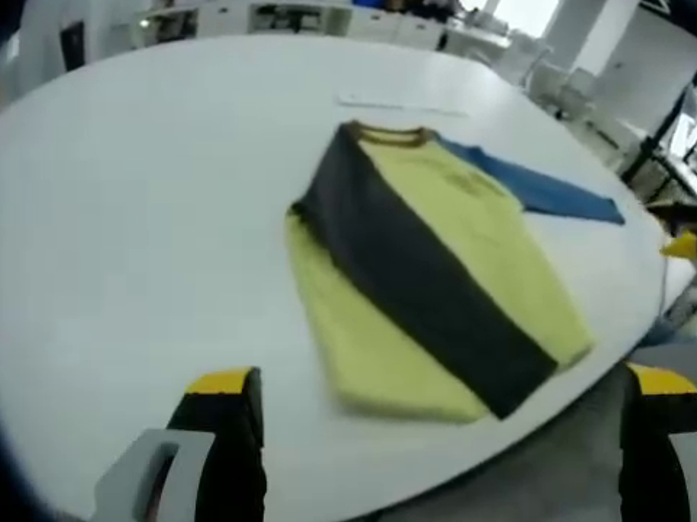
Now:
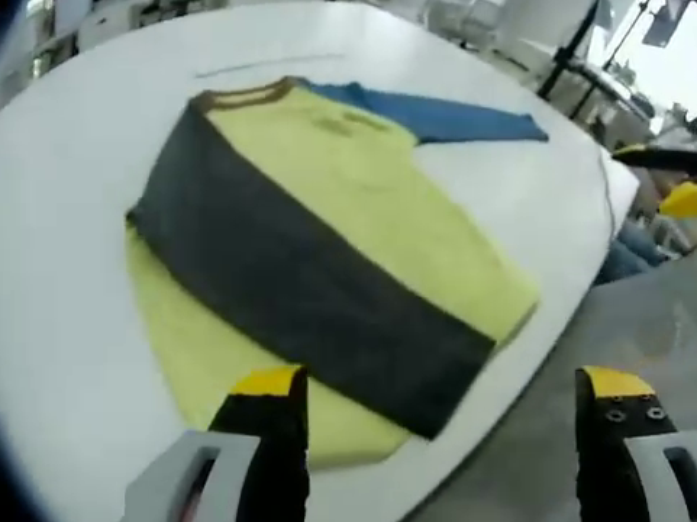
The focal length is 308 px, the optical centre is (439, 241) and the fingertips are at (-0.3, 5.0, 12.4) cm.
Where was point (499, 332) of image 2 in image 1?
[563, 358]
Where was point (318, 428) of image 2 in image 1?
[430, 390]
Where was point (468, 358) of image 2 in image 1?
[537, 370]
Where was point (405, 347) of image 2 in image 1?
[494, 350]
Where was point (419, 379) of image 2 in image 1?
[500, 374]
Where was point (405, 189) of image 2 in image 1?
[511, 244]
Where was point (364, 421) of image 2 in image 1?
[461, 393]
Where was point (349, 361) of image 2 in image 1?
[456, 350]
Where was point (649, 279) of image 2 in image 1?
[683, 347]
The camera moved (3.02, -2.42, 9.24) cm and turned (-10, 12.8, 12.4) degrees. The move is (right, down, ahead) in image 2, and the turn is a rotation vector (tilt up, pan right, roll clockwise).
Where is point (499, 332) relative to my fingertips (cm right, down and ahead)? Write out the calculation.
In image 1: (563, 358)
Lens distortion: too large to triangulate
Estimated depth ~ 22.7 cm
Right of the camera ~ 4.6 cm
Down from the camera ~ 6.9 cm
From the fingertips = (right, down, depth) - fingertips = (4.6, 6.9, 22.7) - (-0.3, 5.0, 12.4) = (4.9, 1.9, 10.3) cm
Between the fingers? no
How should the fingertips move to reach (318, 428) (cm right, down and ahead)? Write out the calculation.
In image 1: (430, 390)
Lens distortion: too large to triangulate
Estimated depth ~ 14.0 cm
Right of the camera ~ -6.8 cm
Down from the camera ~ 10.5 cm
From the fingertips = (right, down, depth) - fingertips = (-6.8, 10.5, 14.0) - (-0.3, 5.0, 12.4) = (-6.5, 5.5, 1.6) cm
Between the fingers? no
